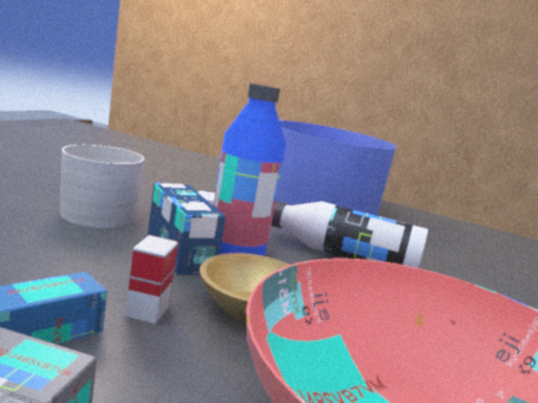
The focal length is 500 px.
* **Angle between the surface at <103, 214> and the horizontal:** 86 deg
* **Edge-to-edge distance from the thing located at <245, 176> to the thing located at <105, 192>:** 0.083 m
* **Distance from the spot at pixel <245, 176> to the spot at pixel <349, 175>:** 0.242 m
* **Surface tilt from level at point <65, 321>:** 90 deg
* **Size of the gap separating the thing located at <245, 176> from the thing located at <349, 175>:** 0.159 m
